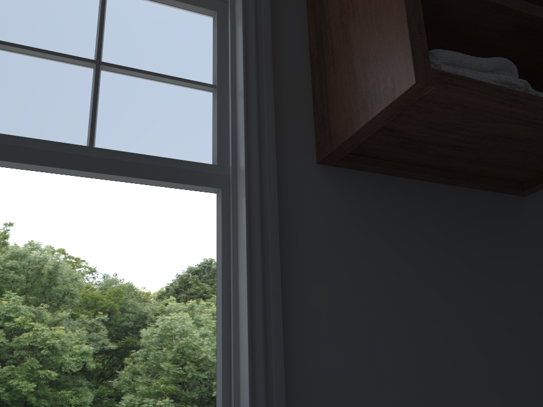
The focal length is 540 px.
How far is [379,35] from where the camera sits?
1046mm

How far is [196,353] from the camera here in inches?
511

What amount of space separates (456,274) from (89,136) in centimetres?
89

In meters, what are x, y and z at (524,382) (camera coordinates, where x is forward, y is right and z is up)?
(1.27, 0.60, -0.42)

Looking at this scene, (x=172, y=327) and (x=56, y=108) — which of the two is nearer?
(x=56, y=108)

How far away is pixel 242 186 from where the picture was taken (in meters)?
1.12

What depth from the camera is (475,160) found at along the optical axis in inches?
50.6

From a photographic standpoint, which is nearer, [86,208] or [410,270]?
[410,270]

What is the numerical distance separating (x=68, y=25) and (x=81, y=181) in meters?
11.8

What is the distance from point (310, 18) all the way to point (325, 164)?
385 millimetres

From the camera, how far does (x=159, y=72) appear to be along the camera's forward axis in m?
3.11

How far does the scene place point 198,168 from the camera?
1.18 metres

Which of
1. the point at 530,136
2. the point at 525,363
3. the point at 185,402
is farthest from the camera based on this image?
the point at 185,402

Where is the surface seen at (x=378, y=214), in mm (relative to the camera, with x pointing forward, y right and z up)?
(1254, 248, -25)

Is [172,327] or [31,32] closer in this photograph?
[31,32]

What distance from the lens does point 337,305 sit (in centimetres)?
113

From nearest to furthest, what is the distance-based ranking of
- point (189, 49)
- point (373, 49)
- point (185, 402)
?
point (373, 49), point (189, 49), point (185, 402)

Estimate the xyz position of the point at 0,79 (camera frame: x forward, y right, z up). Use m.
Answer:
(2.77, -1.36, 0.63)

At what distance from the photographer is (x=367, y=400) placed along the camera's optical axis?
1.09 metres

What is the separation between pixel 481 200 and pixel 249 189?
660mm

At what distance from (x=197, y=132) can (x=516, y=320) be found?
2109mm

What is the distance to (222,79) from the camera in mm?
1284

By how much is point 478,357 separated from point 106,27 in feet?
8.81
